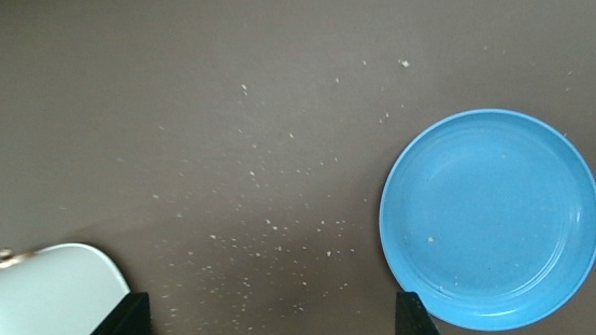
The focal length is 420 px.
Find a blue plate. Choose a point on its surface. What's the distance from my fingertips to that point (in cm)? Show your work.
Where the fingertips would meet: at (274, 301), depth ≈ 16.4 cm
Blue plate: at (492, 217), depth ≈ 38.8 cm
Forward = object depth - fingertip depth = 38.8 - 16.4 = 22.4 cm
Right of the fingertips ≈ 18.9 cm
Down from the fingertips ≈ 0.6 cm
Total distance = sqrt(forward^2 + right^2 + down^2) = sqrt(22.4^2 + 18.9^2 + 0.6^2) = 29.3 cm
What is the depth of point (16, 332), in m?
0.251
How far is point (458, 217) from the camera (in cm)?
38.9
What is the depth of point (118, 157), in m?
0.398
